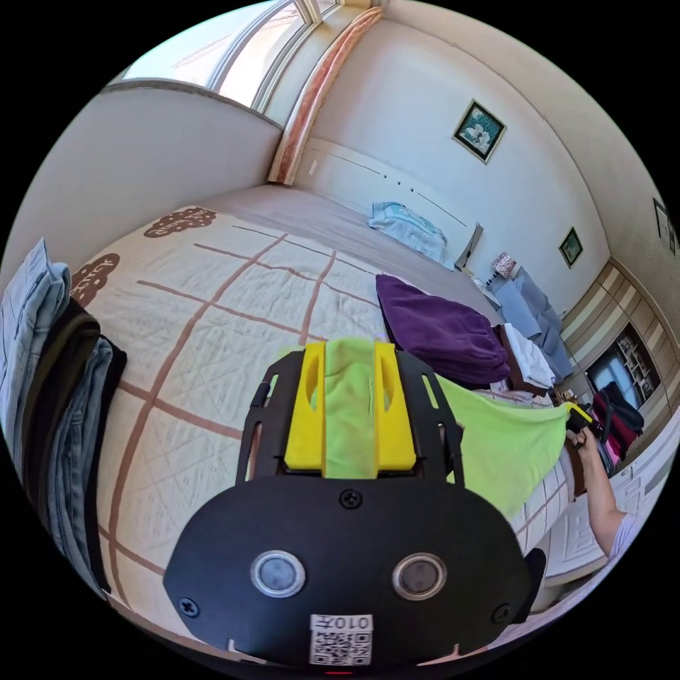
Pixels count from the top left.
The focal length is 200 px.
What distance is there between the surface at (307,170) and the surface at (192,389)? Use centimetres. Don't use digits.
two hundred thirteen centimetres
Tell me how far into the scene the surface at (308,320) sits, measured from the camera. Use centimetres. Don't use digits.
forty-one centimetres
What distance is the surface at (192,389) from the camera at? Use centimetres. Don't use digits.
twenty-three centimetres
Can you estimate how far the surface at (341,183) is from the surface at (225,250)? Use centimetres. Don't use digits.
one hundred seventy-three centimetres
